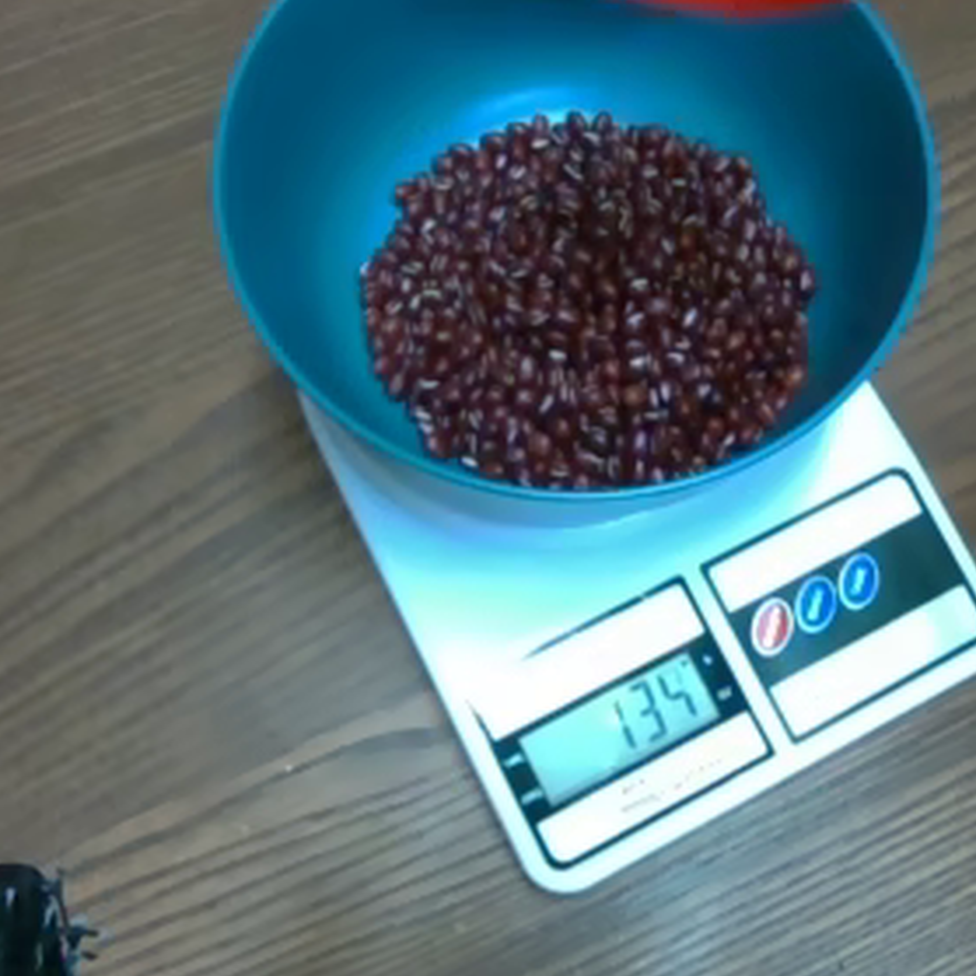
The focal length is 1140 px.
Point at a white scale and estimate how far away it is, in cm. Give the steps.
Pixel: (669, 645)
Opposite edges: (424, 656), (890, 423)
Span in the image = √((890 - 424)² + (656 - 423)²) = 521 px
Real span ≈ 15.1 cm
Depth = focal length × real span / span in the image = 1140 × 15.1 / 521 = 33.0 cm
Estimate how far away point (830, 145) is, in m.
0.309
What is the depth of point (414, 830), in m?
0.319
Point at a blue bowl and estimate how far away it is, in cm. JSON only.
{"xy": [428, 40], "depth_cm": 31.2}
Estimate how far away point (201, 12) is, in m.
0.398
